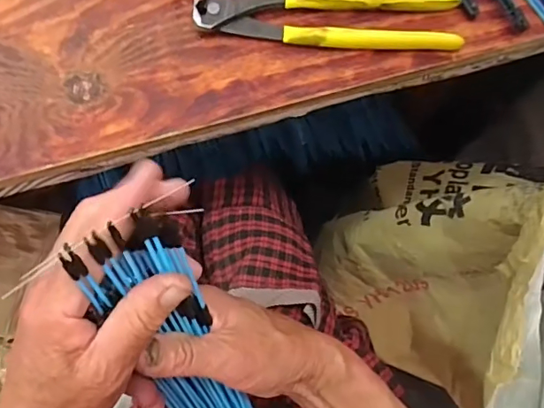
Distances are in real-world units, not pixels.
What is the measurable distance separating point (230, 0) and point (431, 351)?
688mm

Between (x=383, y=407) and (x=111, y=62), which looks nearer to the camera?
(x=383, y=407)

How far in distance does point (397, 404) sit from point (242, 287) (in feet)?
0.712

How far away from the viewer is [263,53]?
1.276 ft

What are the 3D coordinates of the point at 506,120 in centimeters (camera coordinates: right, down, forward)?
(48.3, -17.2, 105.2)

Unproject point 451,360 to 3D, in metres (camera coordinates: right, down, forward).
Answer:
(0.288, 0.252, 0.816)

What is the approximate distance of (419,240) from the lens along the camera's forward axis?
0.700 meters

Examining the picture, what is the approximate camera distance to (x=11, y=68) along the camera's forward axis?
38.6 centimetres

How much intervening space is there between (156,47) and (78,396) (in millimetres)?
269

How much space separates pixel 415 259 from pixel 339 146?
32.3 centimetres

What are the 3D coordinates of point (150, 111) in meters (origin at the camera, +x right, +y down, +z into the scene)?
(-0.092, -0.071, 0.373)

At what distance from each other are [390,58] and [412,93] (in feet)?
2.085

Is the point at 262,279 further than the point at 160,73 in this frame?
Yes

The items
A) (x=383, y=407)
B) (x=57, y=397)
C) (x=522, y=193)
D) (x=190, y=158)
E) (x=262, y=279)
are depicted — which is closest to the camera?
(x=57, y=397)

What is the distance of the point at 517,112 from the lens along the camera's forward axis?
1031mm

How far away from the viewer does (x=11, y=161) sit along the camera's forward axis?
14.11 inches

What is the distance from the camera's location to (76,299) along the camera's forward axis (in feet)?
0.772

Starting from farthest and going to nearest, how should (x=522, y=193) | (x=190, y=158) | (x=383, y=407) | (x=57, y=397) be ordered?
(x=190, y=158), (x=522, y=193), (x=383, y=407), (x=57, y=397)

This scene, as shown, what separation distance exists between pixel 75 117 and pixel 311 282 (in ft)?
0.922

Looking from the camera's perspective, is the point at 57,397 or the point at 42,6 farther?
the point at 42,6

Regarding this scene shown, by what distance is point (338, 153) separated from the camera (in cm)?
97.1

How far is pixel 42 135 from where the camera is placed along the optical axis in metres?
0.366

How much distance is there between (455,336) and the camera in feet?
2.680
